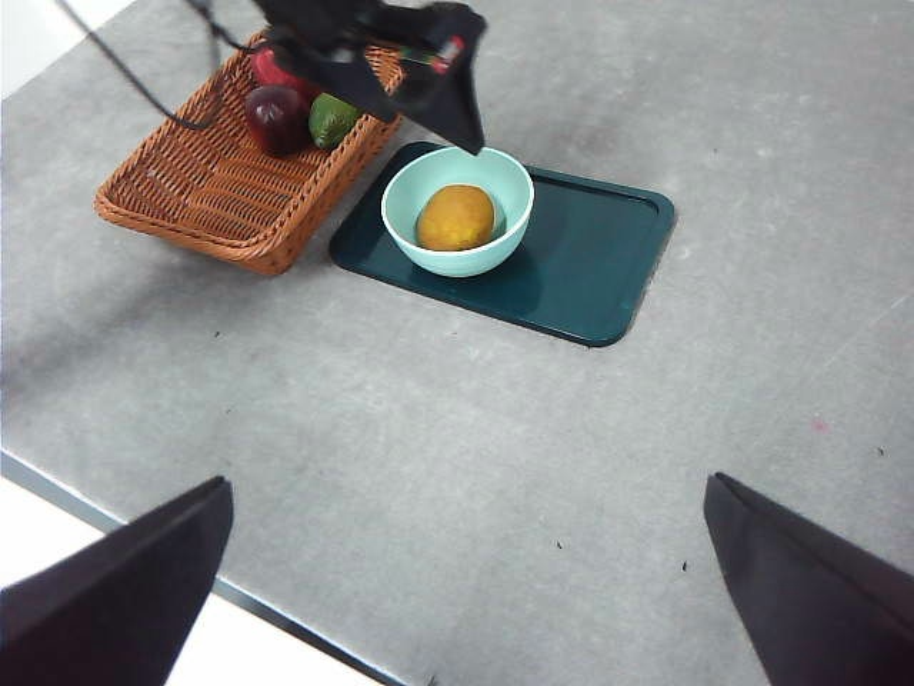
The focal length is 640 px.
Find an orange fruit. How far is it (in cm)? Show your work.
Pixel: (454, 219)
Edges: (419, 217), (494, 217)
Span in pixels = 494 - 419 = 75 px
True span: about 6.1 cm
Depth = focal length * true span / span in pixels = 640 * 6.1 / 75 = 52.1 cm
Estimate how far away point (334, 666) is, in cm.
38.0
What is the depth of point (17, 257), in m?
0.61
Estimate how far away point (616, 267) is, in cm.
51.4
